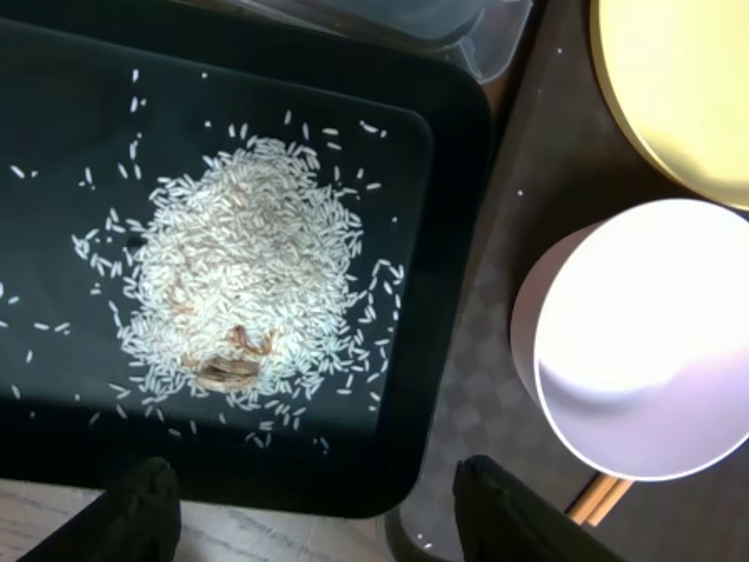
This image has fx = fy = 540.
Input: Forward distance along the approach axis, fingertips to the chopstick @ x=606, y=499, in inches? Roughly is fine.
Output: 5 inches
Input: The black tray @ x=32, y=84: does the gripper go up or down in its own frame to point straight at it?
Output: up
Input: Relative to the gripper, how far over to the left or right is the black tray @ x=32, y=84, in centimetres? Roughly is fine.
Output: left 11 centimetres
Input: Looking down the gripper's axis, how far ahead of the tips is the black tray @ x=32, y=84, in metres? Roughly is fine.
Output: 0.16 metres
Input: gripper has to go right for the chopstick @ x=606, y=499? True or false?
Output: true
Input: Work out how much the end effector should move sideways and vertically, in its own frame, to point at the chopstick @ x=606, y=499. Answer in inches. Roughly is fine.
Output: right 6 inches, down 6 inches
